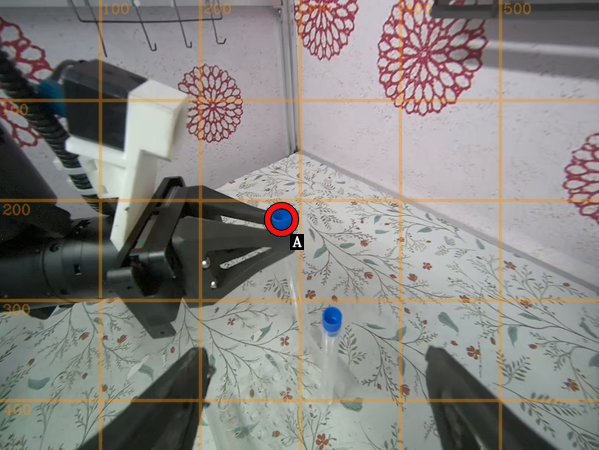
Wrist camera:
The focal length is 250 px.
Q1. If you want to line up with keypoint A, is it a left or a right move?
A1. left

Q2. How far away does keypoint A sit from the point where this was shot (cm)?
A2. 19.3 cm

